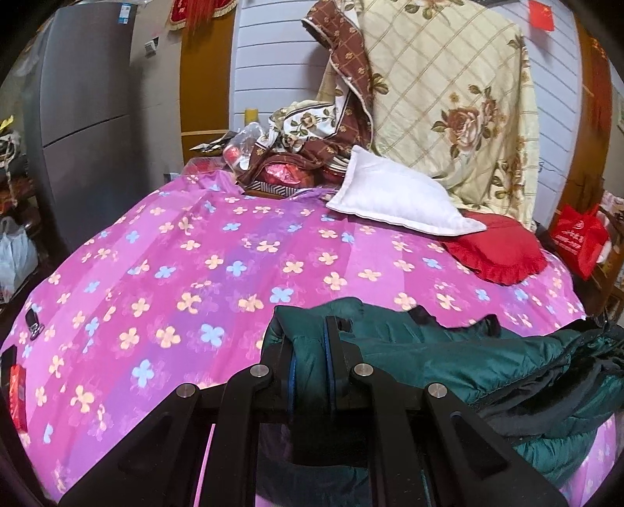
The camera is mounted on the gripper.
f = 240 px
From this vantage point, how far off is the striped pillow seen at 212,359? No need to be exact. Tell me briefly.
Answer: No striped pillow in view, so I can't say.
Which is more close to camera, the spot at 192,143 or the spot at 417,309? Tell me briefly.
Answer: Closer: the spot at 417,309
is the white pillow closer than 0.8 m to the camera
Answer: yes
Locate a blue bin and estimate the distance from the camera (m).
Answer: I can't find the blue bin in this picture.
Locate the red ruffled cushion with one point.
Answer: 499,250
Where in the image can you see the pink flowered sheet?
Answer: 186,281
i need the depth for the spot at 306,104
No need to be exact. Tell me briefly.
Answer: About 0.78 m.
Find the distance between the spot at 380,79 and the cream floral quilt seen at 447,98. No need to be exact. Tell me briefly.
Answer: 0.26 m or so.
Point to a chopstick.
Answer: I'd need a view that shows the chopstick, and this one doesn't.
